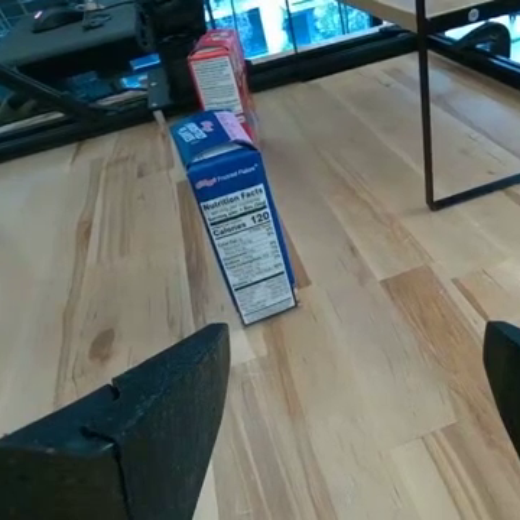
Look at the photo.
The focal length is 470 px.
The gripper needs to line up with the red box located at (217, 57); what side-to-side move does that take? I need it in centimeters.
Left by 10.6 centimeters
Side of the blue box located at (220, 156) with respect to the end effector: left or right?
Left
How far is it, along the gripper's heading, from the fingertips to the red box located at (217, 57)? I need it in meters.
Around 0.376 meters
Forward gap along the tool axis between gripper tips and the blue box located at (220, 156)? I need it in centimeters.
Around 15.5 centimeters
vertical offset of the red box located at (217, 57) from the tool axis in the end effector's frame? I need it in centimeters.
Up by 7.9 centimeters
